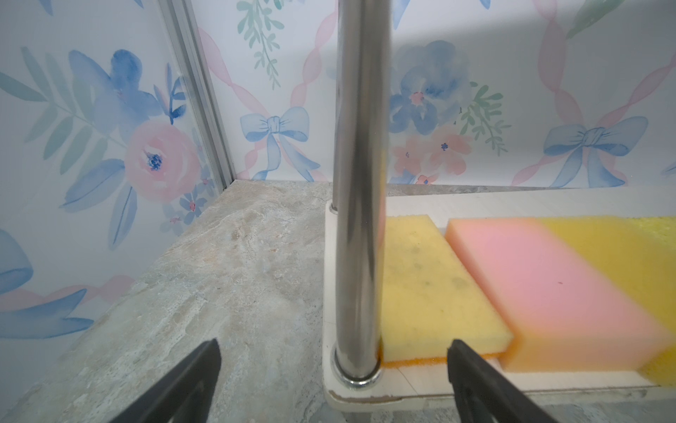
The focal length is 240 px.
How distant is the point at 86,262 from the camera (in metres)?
0.28

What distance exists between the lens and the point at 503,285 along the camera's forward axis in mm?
141

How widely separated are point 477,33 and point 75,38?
1.716 feet

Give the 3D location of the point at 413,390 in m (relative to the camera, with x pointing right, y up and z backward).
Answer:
(0.043, -0.085, -0.124)

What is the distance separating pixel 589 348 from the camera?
11.5 cm

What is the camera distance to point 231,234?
350 mm

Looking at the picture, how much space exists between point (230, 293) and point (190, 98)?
35.8 cm

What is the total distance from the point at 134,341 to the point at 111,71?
31.1 centimetres

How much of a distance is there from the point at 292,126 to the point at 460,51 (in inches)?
12.10

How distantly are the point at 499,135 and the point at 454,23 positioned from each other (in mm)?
192

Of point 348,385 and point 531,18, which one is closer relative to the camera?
point 348,385

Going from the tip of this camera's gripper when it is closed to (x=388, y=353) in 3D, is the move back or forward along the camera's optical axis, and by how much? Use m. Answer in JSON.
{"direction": "forward", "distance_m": 0.028}

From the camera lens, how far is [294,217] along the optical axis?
0.38 metres

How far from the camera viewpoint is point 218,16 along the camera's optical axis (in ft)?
1.28

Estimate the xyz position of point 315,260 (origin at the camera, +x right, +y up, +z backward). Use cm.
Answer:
(-2.1, -5.1, -30.0)

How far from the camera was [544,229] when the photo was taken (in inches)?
7.15

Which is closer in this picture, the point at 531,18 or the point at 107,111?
the point at 107,111

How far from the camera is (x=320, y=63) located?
40.8 centimetres

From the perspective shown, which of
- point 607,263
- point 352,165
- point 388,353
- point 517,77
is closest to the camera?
point 352,165

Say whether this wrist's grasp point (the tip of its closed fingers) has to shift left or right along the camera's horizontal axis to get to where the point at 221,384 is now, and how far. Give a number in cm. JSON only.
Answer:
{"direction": "left", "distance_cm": 8.9}

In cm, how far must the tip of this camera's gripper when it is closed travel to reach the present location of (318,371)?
12.3

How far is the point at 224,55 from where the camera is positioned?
420 millimetres

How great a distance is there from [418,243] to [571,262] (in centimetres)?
9.4

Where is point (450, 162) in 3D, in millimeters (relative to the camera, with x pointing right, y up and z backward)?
(231, 100, -461)

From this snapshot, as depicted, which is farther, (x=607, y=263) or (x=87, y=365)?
(x=87, y=365)

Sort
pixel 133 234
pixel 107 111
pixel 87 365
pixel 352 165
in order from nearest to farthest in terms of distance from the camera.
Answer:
pixel 352 165, pixel 87 365, pixel 107 111, pixel 133 234

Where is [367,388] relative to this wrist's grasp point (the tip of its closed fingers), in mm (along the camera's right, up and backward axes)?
(19, -34, -31)
